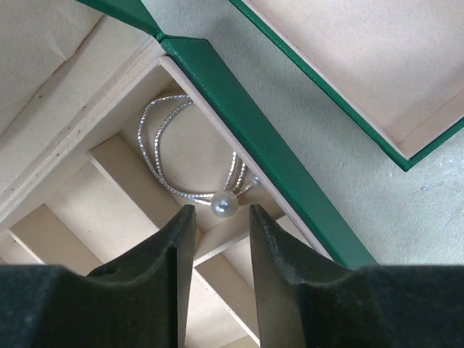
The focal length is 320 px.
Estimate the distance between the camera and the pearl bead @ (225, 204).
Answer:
Around 17.4 centimetres
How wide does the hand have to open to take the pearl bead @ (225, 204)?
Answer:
Around 1.5 centimetres
